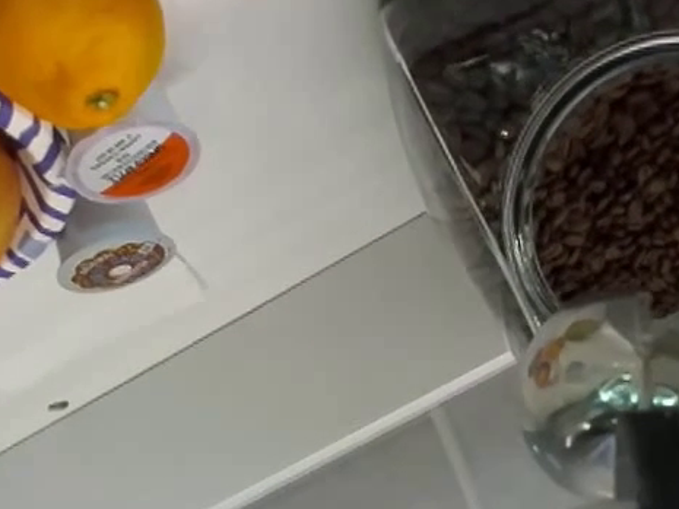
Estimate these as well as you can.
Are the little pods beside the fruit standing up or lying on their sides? They are lying on their sides.
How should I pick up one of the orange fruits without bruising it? Grip it gently around its widest part and lift without squeezing hard.
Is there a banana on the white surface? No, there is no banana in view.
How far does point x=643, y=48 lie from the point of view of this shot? About 350 mm.
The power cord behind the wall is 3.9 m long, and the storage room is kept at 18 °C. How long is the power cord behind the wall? The power cord is 3.9 m long.
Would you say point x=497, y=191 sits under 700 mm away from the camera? Yes
